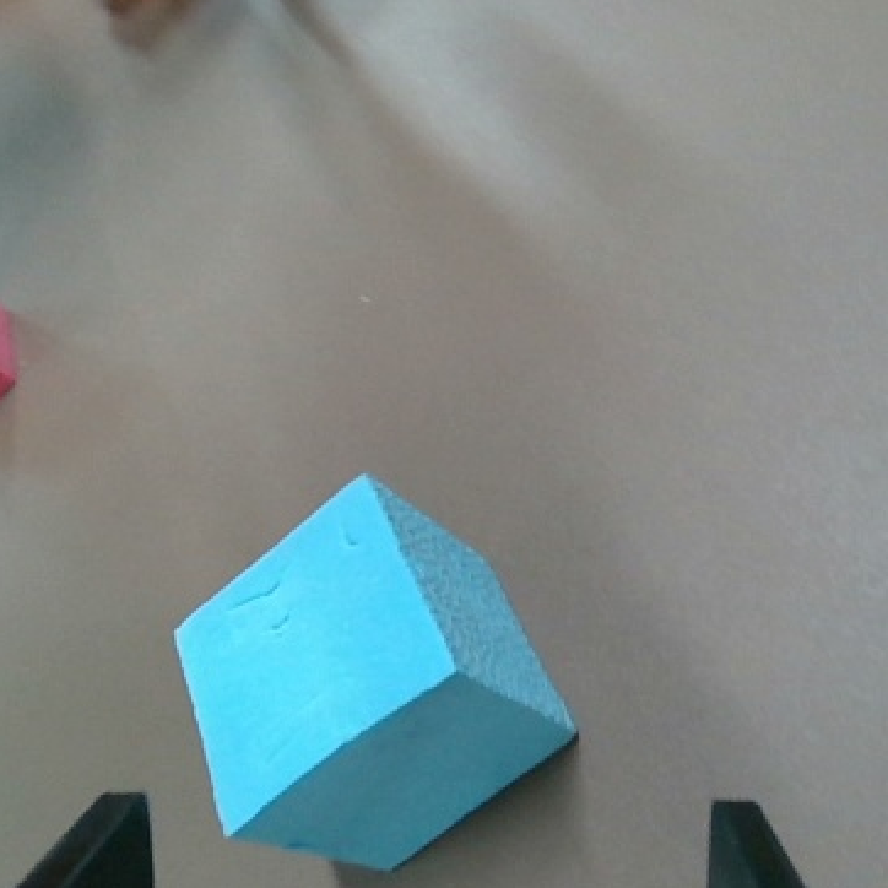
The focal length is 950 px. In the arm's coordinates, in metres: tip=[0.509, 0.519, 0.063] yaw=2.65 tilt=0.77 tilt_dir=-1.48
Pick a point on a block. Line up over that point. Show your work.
Block: pixel (374, 692)
Spot straight below the gripper: (602, 862)
Gap right in the image ≈ -0.023 m
Gap up in the image ≈ 0.028 m
Image right, in the arm's axes = (cos(yaw), sin(yaw)) = (cos(2.65), sin(2.65)) = (-0.882, 0.472)
Image up, in the arm's axes = (-sin(yaw), cos(yaw)) = (-0.472, -0.882)
Move = gap right × image right + gap up × image up = -0.023 × (-0.882, 0.472) + 0.028 × (-0.472, -0.882) = (0.007, -0.036) m
Goal = tip + move = (0.509, 0.519) + (0.007, -0.036) = (0.516, 0.483) m
Distance to move = √(0.007² + (-0.036)²) = 0.037 m
Lined up before moving (within 0.02 m)? 0.037 ≥ 0.02, so no
